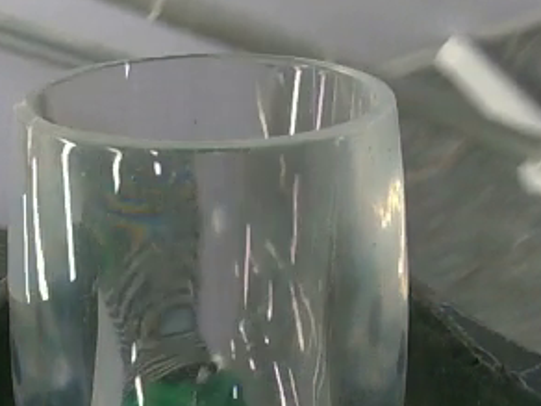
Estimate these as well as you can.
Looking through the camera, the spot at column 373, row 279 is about 108 mm away.
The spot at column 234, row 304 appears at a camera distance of 94 mm.
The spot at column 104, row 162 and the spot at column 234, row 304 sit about 25 mm from each other.
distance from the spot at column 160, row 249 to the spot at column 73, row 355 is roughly 22 mm
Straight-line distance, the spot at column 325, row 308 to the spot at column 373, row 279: 11 mm.
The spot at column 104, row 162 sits 90 mm from the camera.
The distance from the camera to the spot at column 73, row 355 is 99 mm.
